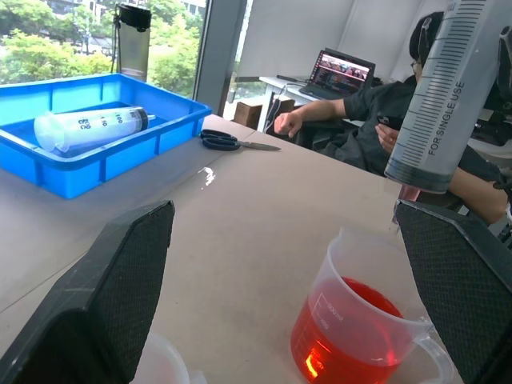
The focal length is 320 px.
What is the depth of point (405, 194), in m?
0.218
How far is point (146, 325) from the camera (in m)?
0.075
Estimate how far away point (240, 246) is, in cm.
38.1
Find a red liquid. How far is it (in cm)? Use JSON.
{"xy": [324, 364], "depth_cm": 24.4}
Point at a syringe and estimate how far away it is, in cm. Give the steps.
Pixel: (461, 67)
Endpoints: (422, 78), (484, 102)
Size in the image = √((484 - 422)² + (102 - 78)²) = 66 px
True size ≈ 3.8 cm
Distance = focal length · true size / size in the image = 320 · 3.8 / 66 = 18.4 cm
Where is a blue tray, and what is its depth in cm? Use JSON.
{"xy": [75, 174], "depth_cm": 36.7}
